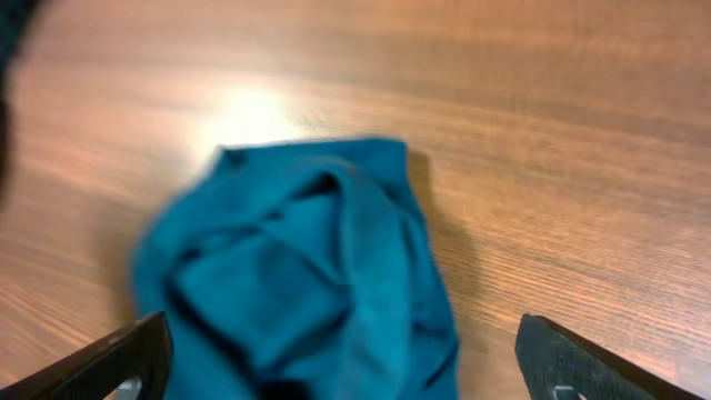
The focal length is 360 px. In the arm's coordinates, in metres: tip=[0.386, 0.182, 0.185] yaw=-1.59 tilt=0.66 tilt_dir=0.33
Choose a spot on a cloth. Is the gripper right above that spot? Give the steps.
Cloth: pixel (284, 270)
Going straight down, the gripper lands at: (412, 293)
Offset right in the picture ≈ -0.095 m
Offset up in the picture ≈ 0.013 m
Picture right, in the arm's axes = (cos(yaw), sin(yaw)) = (cos(-1.59), sin(-1.59)) = (-0.019, -1.000)
Picture up, in the arm's axes = (-sin(yaw), cos(yaw)) = (1.000, -0.019)
Move = offset right * picture right + offset up * picture up = -0.095 * (-0.019, -1.000) + 0.013 * (1.000, -0.019) = (0.015, 0.095) m
Goal = tip + move = (0.386, 0.182) + (0.015, 0.095) = (0.401, 0.277) m
Length of the move = sqrt(0.015^2 + 0.095^2) = 0.096 m
Lined up (within 0.02 m)? 0.096 >= 0.02, so no
